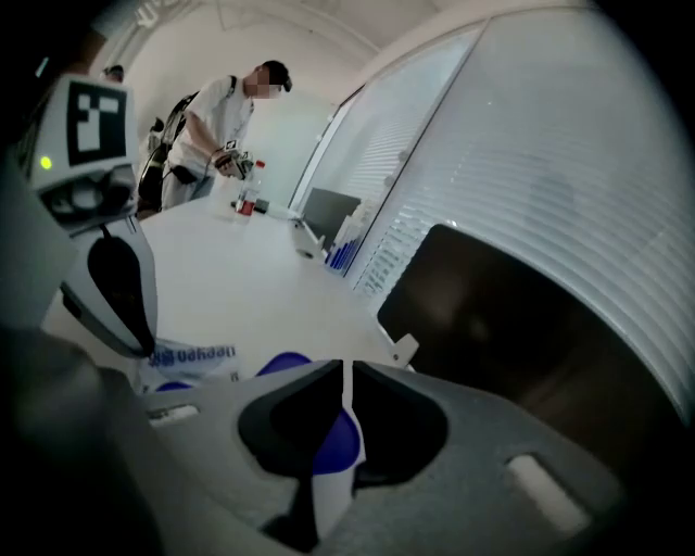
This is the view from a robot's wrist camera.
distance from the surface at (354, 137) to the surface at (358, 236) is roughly 29.6 inches
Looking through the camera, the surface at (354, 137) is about 31.1 inches away.
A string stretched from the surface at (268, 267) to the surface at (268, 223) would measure 16.4 inches.
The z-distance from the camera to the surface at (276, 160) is 67.8 inches.
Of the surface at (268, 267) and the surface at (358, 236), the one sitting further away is the surface at (358, 236).
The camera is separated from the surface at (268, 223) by 26.3 inches.
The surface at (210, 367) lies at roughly 4.3 inches from the camera.
